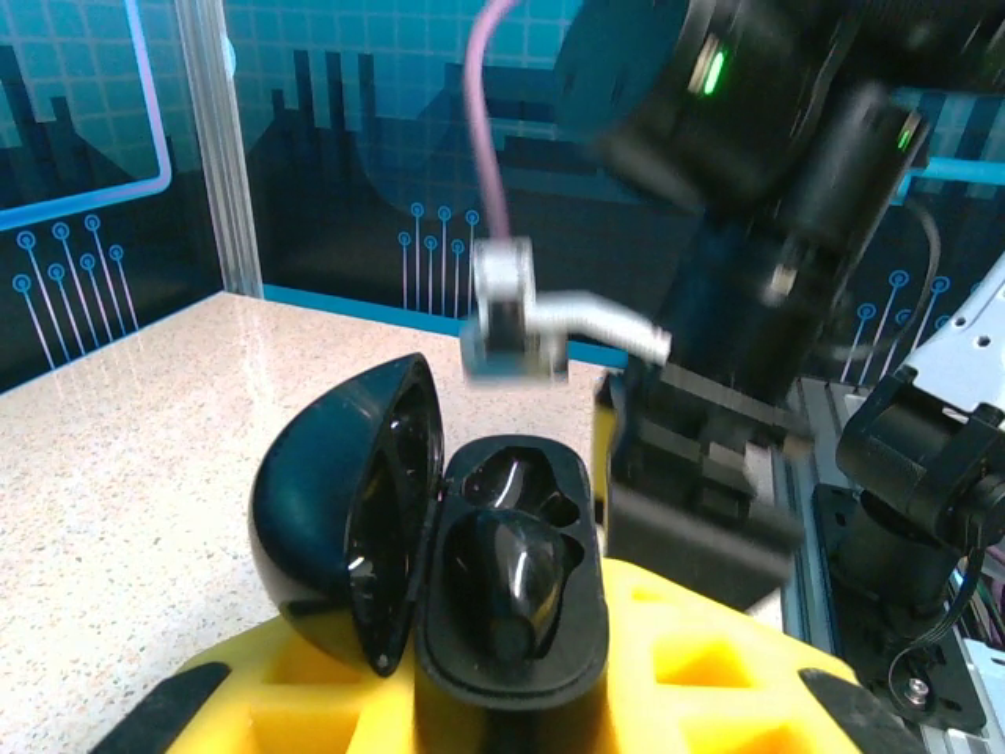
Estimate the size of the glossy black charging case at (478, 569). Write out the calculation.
True size ≈ 4.0 cm
Edge pixels: (276, 442), (607, 650)
Size in the image = sqrt((607 - 276)^2 + (650 - 442)^2) = 391 px
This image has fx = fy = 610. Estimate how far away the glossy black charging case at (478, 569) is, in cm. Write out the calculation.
Distance = focal length * true size / size in the image = 610 * 4.0 / 391 = 6.2 cm
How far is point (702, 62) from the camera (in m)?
0.154
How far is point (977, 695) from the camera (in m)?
0.340
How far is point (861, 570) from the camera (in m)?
0.395
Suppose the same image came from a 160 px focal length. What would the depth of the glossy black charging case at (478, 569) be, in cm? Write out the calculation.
Distance = focal length * true size / size in the image = 160 * 4.0 / 391 = 1.6 cm
